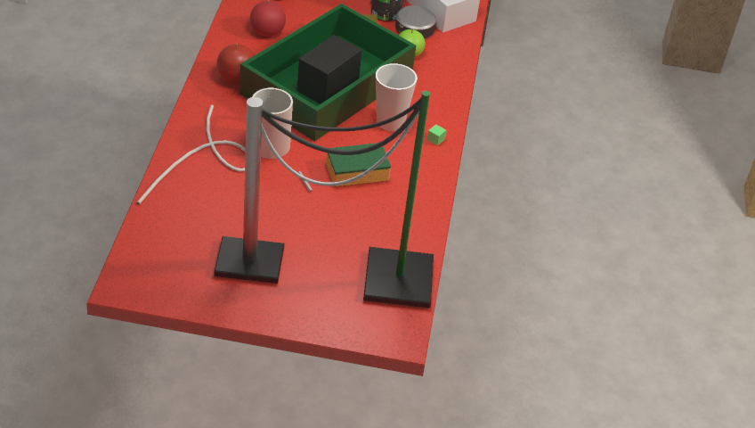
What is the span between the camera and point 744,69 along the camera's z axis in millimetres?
4188

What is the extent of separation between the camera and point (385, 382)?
3.121m

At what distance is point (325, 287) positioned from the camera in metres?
2.218

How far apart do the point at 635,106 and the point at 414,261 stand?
1.925 m

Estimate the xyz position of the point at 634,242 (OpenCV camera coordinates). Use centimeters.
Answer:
(70.3, 7.7, 355.5)

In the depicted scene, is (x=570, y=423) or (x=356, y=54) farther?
(x=570, y=423)

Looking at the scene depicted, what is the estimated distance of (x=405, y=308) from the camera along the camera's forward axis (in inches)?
86.62

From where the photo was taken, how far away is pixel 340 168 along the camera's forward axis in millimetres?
2386

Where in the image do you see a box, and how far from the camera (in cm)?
(328, 69), 251.9 cm

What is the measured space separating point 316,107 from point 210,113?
21.9 cm

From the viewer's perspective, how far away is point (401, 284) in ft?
7.276

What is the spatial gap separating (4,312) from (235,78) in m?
1.016

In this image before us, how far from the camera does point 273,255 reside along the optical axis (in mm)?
2241

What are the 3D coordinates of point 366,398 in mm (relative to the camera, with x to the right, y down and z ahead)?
(-26, 436, 3083)

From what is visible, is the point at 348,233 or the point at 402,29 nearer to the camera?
the point at 348,233

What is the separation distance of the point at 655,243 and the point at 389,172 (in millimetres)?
1372

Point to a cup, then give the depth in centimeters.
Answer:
(393, 93), 245.5 centimeters

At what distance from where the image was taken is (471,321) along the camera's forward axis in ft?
10.794

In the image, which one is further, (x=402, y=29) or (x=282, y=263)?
(x=402, y=29)
